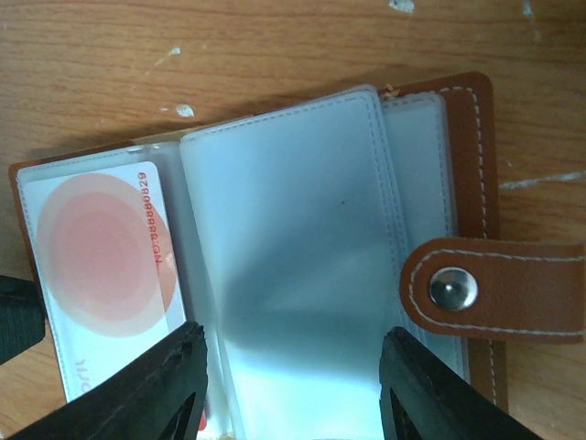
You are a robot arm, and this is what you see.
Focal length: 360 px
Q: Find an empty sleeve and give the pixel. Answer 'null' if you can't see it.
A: (x=293, y=238)
